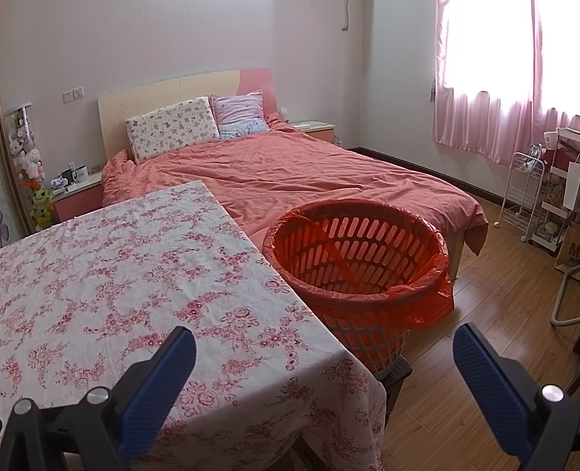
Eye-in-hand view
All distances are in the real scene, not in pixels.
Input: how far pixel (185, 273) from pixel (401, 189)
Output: 1.06 m
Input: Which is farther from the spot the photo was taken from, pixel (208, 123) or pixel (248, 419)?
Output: Pixel (208, 123)
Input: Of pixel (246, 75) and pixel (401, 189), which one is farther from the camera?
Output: Pixel (246, 75)
